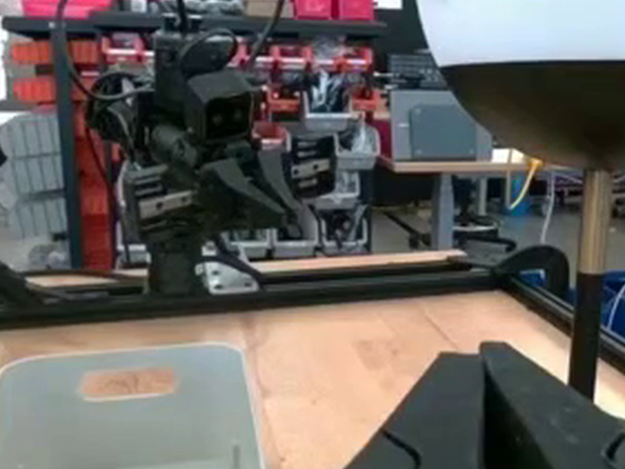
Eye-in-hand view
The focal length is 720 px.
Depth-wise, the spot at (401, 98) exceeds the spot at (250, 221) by 1800 millimetres.
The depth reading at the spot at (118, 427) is 467 millimetres.
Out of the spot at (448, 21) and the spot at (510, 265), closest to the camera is the spot at (448, 21).
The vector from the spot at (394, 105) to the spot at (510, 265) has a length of 1624 millimetres.
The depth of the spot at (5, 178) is 2714 millimetres.
